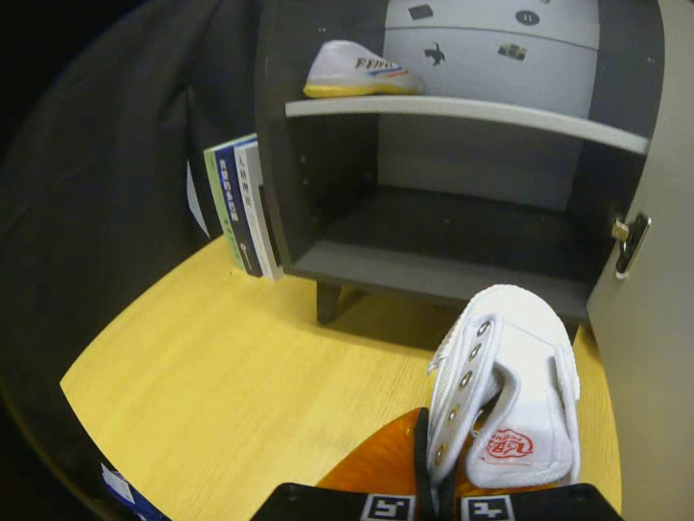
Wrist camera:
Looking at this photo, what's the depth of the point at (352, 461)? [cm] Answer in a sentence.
From where the picture was taken, the point at (352, 461) is about 9.1 cm away.
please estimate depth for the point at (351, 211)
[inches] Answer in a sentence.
Along the camera's viewing axis, the point at (351, 211) is 18.3 in out.
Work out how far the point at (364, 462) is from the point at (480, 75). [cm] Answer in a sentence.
The straight-line distance between the point at (364, 462) and the point at (480, 75) is 54.1 cm.
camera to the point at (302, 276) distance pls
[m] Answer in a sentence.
From the lens, the point at (302, 276) is about 0.347 m away.
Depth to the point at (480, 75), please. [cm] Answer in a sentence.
In this image, the depth of the point at (480, 75) is roughly 37.9 cm.
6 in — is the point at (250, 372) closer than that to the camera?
No
